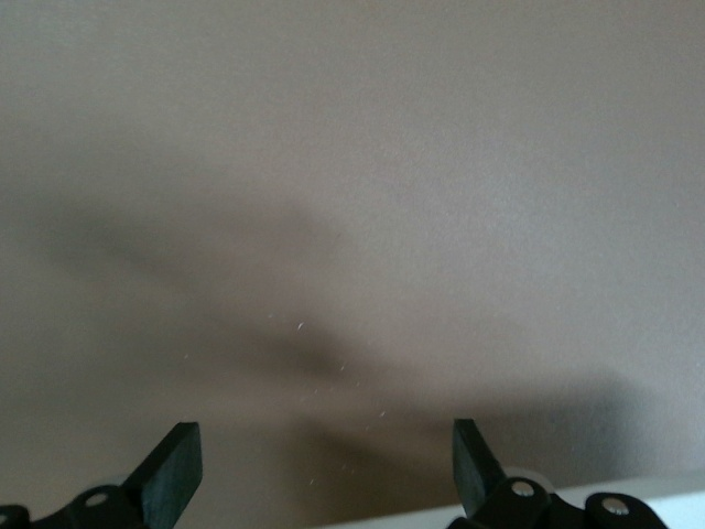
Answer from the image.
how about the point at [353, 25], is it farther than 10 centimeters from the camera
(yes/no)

Yes.

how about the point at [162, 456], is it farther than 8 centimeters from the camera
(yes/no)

Yes.

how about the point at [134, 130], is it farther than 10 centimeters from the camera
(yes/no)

Yes.

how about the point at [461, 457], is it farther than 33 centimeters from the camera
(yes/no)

No.

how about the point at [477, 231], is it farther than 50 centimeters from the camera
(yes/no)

No.

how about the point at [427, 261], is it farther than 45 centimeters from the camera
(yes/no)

No.

